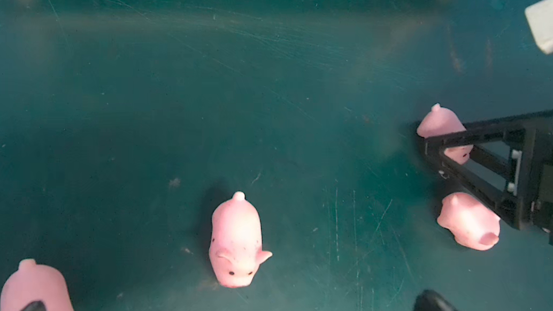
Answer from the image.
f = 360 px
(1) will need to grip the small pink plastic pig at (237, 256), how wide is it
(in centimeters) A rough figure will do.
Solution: approx. 3 centimeters
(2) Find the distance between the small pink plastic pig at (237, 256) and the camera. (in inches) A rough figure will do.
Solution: approx. 8 inches
